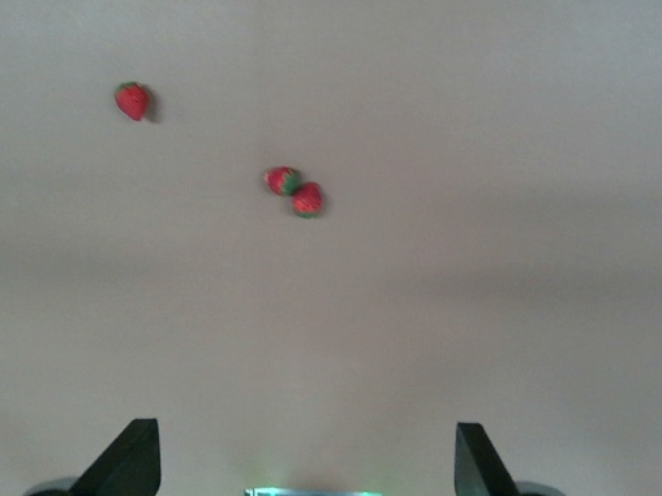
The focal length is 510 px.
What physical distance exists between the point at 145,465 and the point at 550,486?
726mm

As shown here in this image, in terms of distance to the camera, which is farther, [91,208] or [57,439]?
[57,439]

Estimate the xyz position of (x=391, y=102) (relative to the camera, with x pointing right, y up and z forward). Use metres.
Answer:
(0.064, 0.154, 0.529)

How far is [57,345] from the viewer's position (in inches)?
25.07

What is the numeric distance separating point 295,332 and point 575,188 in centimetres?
36.8

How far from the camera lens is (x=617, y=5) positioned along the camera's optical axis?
0.493 meters

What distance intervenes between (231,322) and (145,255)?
5.05 inches

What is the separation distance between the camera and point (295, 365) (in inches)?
25.23

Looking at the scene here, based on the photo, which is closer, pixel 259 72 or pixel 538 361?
pixel 259 72

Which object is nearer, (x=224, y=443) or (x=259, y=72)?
(x=259, y=72)

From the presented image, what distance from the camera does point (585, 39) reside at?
1.654ft

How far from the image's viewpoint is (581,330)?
0.617 m

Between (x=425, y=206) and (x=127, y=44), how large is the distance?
1.166ft

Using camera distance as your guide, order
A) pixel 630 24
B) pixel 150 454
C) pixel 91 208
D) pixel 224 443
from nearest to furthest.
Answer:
pixel 150 454
pixel 630 24
pixel 91 208
pixel 224 443

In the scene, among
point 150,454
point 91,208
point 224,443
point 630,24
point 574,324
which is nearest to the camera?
point 150,454

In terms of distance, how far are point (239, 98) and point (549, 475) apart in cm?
64.9

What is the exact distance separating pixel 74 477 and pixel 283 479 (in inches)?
11.48

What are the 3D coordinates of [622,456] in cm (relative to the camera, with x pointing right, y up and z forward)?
(40.6, -29.1, 68.4)

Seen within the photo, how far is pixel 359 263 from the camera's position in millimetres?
592

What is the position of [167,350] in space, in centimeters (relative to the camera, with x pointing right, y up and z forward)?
(-20.5, -12.9, 63.7)

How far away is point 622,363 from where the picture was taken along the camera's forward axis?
0.633m

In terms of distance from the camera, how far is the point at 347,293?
60.6cm

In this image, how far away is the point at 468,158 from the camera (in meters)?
0.548
